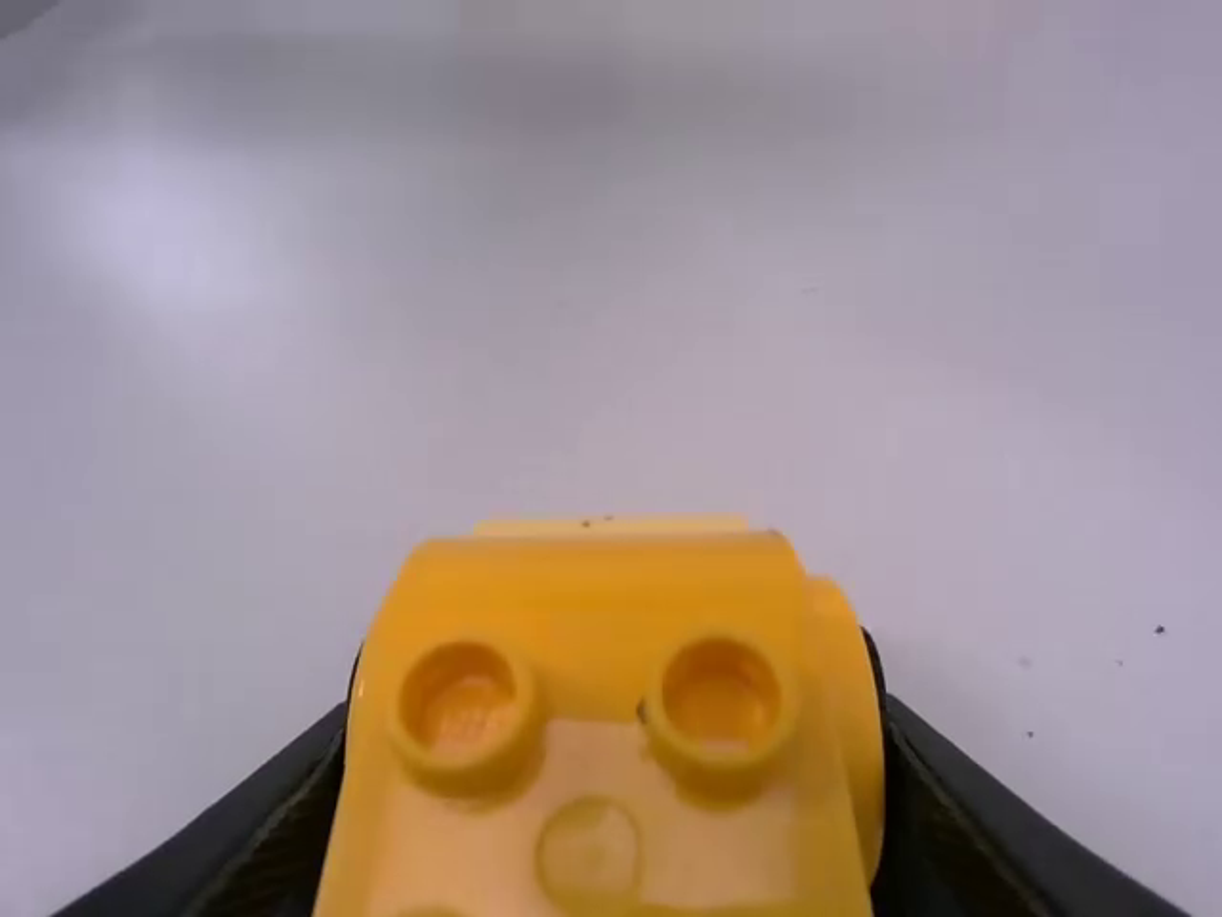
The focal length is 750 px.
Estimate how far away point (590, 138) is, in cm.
22.9
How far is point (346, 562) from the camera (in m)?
0.13
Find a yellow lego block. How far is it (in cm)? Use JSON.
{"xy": [613, 717], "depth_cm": 6.6}
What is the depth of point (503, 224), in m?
0.20
